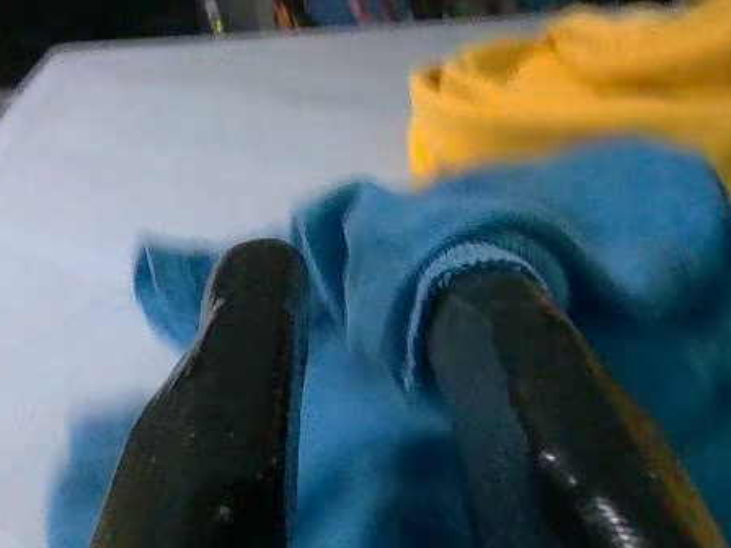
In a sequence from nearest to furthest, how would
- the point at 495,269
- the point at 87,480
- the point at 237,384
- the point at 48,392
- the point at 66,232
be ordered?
the point at 237,384 → the point at 495,269 → the point at 87,480 → the point at 48,392 → the point at 66,232

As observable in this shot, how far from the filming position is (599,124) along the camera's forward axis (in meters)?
0.221

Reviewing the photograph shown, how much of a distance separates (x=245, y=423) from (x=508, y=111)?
218 millimetres

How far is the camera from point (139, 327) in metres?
0.223

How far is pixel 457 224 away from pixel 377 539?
0.168 ft

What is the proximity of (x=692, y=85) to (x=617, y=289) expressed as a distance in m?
0.133

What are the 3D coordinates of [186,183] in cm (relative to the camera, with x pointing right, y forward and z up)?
(-9.2, 33.5, 4.6)

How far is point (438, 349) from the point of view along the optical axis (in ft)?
0.287

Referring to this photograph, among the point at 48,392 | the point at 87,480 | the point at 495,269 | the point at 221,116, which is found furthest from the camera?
the point at 221,116

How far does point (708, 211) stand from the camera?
158 mm

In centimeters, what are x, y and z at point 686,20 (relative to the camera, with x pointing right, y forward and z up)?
(11.1, 23.1, 8.8)

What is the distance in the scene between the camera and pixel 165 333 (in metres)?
0.221

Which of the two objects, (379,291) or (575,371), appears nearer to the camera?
(575,371)

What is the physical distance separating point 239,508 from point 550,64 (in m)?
0.272

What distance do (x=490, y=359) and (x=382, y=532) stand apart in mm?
46

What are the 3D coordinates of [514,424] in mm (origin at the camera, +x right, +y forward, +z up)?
(15, 67, -15)

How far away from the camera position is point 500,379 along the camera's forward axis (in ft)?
0.235

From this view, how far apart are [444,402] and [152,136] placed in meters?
0.360

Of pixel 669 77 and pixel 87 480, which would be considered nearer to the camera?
pixel 87 480

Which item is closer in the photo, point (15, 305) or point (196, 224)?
point (15, 305)

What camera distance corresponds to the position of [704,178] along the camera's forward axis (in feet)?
0.564

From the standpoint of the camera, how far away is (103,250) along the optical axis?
0.888 ft

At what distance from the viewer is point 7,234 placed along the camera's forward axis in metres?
0.289
